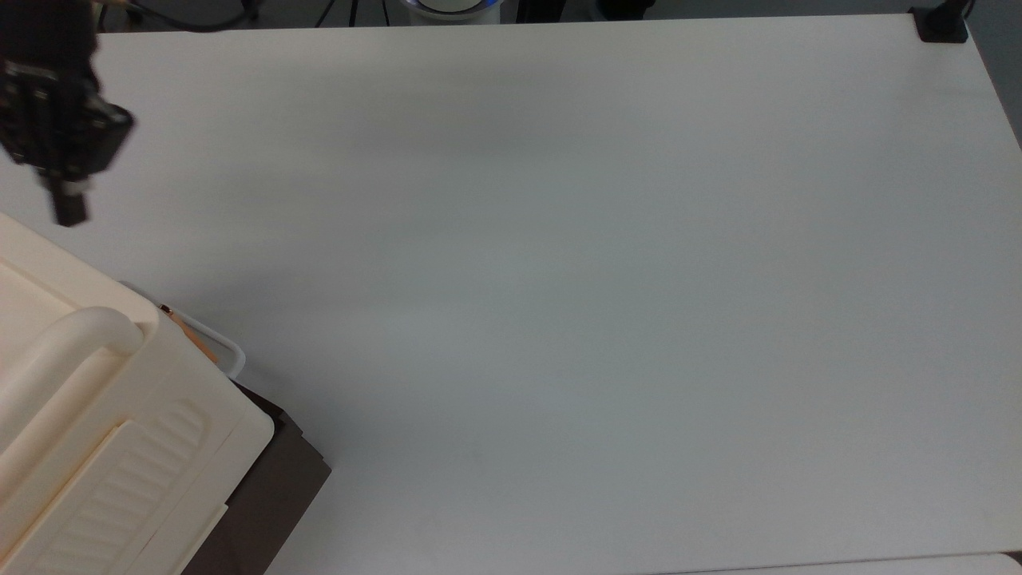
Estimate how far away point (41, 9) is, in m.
0.459
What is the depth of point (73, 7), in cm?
47.4
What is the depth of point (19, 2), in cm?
45.1
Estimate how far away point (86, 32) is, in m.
0.489
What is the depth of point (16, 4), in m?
0.451
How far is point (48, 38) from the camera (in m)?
0.467
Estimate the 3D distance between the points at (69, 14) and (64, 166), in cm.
10.9
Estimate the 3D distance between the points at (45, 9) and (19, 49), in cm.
3.1
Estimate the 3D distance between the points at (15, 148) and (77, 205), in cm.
5.6
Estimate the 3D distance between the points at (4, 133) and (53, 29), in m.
0.106
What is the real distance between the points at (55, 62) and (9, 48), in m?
0.027
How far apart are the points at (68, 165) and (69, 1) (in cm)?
11.3
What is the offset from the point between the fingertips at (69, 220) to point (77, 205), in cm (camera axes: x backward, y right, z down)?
1.3, 1.4, -1.0
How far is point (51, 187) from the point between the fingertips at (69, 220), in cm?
3.1
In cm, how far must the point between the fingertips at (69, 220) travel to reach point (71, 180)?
3.9
